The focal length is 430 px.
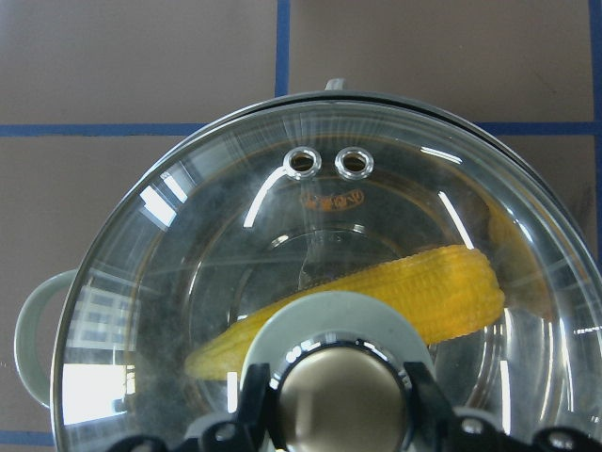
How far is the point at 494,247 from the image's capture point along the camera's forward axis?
0.717 feet

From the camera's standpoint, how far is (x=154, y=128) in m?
0.340

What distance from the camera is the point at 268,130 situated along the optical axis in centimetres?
20.3

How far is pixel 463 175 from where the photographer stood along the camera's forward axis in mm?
206

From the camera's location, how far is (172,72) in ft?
1.127

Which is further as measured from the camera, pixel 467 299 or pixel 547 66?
pixel 547 66

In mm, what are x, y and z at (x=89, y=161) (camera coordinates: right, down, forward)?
(-170, -48, 341)

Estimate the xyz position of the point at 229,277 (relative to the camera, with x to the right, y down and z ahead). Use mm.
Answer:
(-40, 29, 229)

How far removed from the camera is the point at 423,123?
0.196 metres

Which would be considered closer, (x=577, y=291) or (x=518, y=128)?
(x=577, y=291)

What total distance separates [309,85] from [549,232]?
0.689 feet

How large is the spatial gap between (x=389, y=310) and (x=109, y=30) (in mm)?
326

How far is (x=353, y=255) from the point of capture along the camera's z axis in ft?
0.771

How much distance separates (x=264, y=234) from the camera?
22.9cm

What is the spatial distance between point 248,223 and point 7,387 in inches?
10.20

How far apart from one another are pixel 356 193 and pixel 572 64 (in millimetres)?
230
